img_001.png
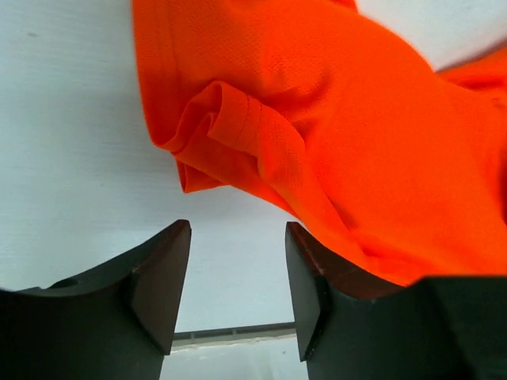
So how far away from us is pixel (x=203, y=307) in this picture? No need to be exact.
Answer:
approx. 12 inches
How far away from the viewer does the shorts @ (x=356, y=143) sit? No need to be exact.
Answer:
approx. 8 inches
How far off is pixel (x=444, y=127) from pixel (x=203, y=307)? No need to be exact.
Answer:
approx. 10 inches
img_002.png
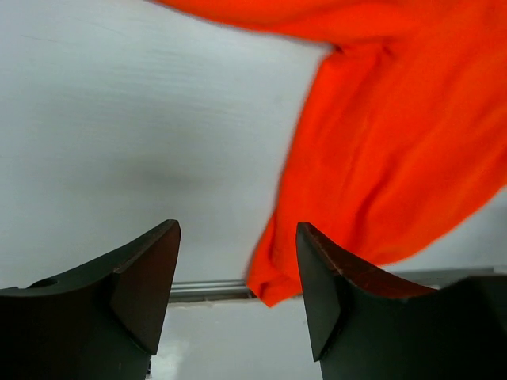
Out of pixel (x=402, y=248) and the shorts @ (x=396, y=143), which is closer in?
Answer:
the shorts @ (x=396, y=143)
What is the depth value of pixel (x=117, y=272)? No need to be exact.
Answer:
approx. 3 inches
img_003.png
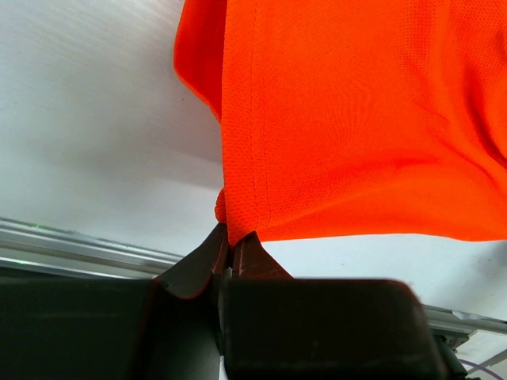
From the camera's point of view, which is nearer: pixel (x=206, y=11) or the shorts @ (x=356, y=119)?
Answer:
pixel (x=206, y=11)
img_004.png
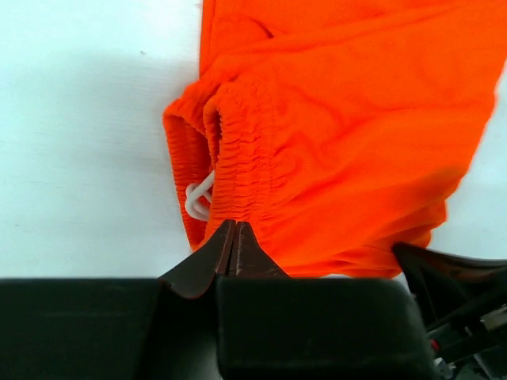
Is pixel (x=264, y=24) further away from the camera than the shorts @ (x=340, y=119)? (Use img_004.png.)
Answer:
nope
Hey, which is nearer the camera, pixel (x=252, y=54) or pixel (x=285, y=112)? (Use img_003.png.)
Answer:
pixel (x=252, y=54)
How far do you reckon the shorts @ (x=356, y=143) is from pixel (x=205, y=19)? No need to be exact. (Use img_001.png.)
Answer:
approx. 4 inches
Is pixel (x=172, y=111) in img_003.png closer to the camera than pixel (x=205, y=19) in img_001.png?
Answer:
nope
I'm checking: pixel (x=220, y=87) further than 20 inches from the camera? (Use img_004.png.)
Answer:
nope
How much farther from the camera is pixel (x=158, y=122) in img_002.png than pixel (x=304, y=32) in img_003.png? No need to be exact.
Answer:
3 inches
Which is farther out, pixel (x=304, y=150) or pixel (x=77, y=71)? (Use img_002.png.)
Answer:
pixel (x=304, y=150)
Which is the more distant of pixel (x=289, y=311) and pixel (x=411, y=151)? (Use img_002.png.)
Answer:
pixel (x=289, y=311)
